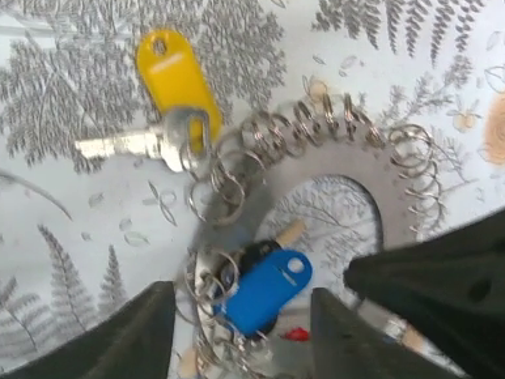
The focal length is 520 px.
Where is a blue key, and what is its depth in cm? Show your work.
Pixel: (283, 276)
Edges: (231, 324), (302, 254)
Span in pixels = sqrt((302 - 231)**2 + (324 - 254)**2) = 100 px
True span ~ 4.3 cm
Distance = focal length * true span / span in pixels = 520 * 4.3 / 100 = 22.4 cm
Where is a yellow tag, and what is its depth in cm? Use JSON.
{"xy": [166, 62], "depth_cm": 19.2}
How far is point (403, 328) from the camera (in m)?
0.312
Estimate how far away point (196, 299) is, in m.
0.229
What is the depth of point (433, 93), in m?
0.274
